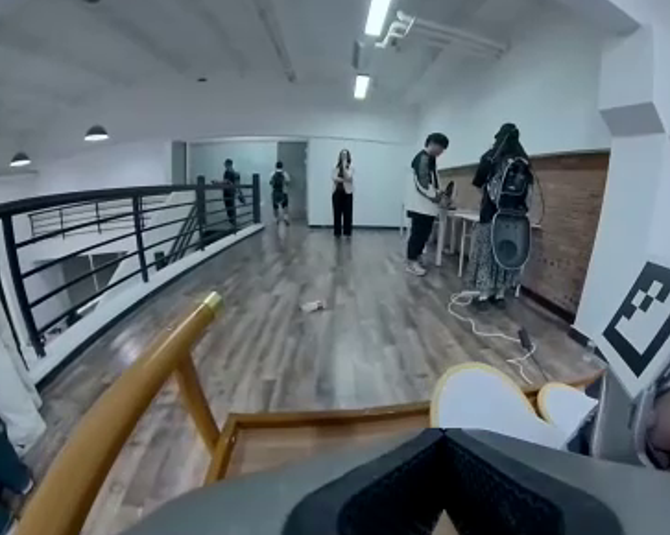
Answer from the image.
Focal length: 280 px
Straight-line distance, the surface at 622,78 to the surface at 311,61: 511 centimetres.
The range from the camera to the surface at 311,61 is 476 centimetres.
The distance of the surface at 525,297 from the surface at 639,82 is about 207 centimetres.
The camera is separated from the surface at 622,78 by 87 centimetres.
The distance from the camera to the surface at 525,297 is 227 centimetres.
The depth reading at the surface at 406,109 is 538 centimetres.
